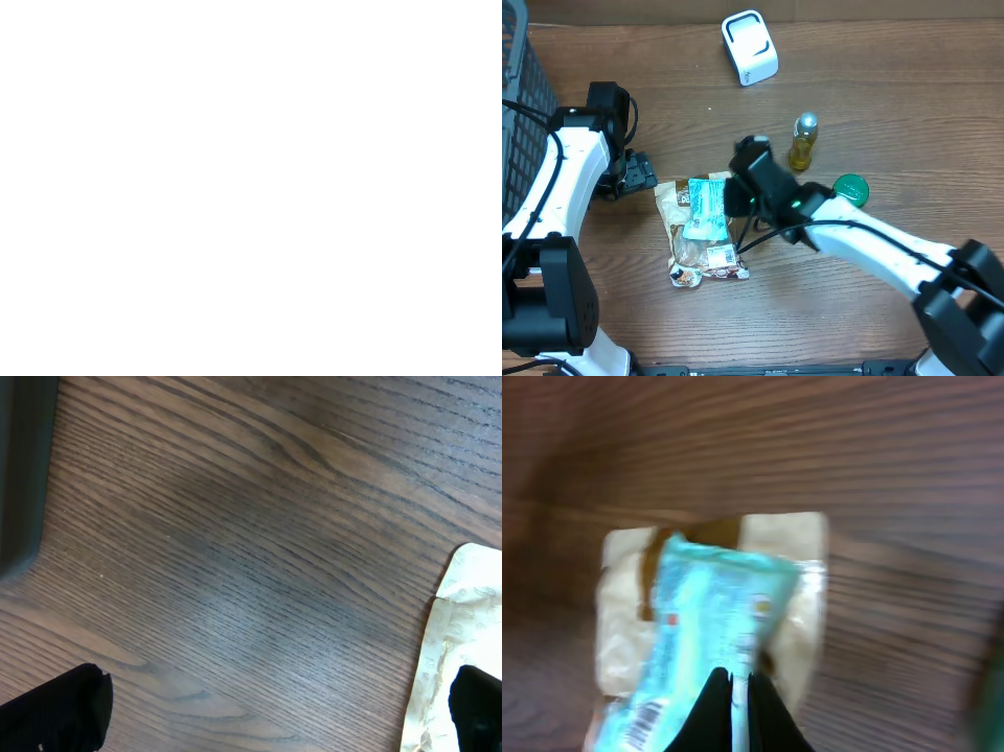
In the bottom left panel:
**In the direction the gripper is pointing, how far off is the beige packet at x=477, y=616? A rough figure will do.**
The forward distance from the fingertips along the approach axis to the beige packet at x=477, y=616 is 6 centimeters.

**Tell me the sideways distance I'd have to cover to line up with the beige packet at x=477, y=616. A rough figure will do.**
Seen from the wrist camera, the beige packet at x=477, y=616 is offset from the fingertips by 9 centimeters right.

